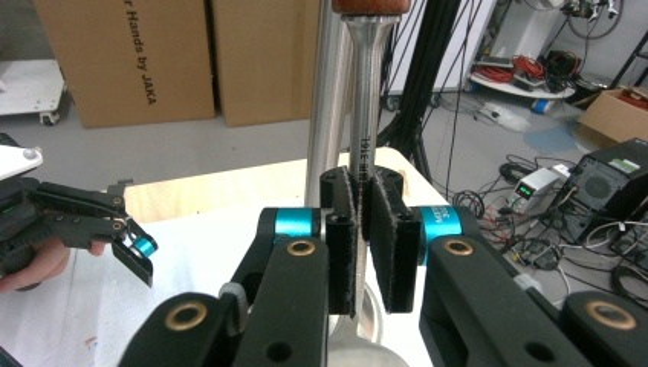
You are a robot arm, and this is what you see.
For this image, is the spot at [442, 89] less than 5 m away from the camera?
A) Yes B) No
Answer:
A)
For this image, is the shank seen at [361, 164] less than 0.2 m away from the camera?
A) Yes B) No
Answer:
A)
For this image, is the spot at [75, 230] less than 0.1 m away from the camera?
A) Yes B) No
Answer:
B)
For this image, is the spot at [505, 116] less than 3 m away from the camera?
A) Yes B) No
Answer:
A)
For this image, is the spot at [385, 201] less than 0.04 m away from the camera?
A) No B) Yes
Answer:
A)
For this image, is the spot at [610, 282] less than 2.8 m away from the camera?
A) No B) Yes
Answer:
B)
